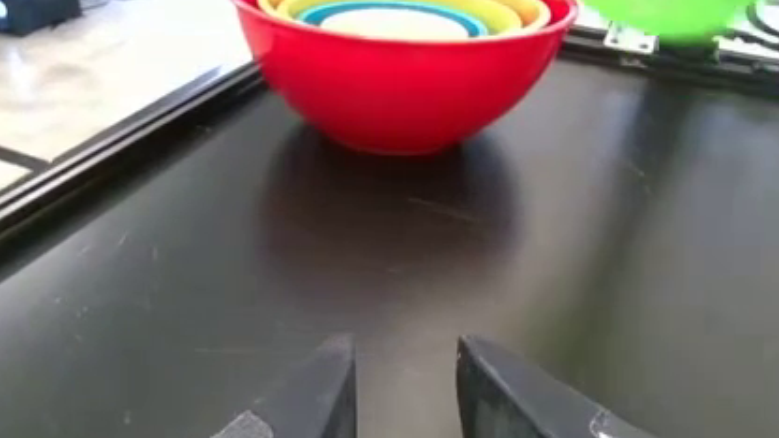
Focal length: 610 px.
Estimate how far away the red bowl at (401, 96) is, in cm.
40.6
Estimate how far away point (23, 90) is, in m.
2.282
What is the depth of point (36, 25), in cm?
278.9
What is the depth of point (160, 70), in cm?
252.6
